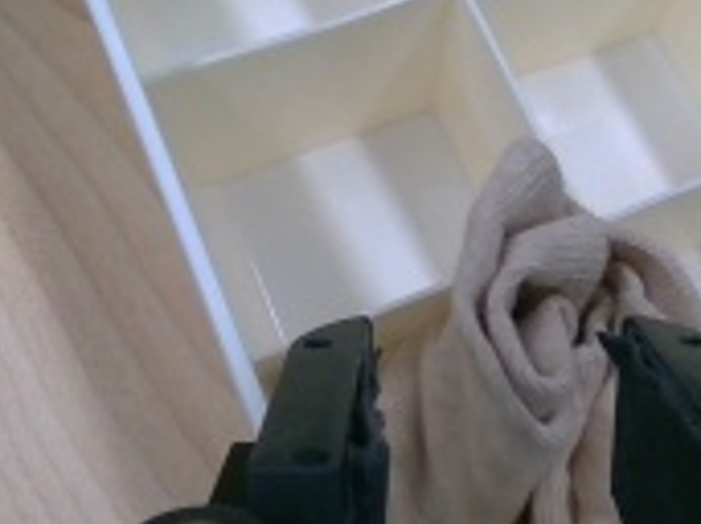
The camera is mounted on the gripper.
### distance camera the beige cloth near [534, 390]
5.0 inches

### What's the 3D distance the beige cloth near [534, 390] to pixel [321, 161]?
4.1 inches

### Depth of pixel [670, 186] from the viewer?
8.4 inches

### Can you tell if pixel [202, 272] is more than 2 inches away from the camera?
Yes

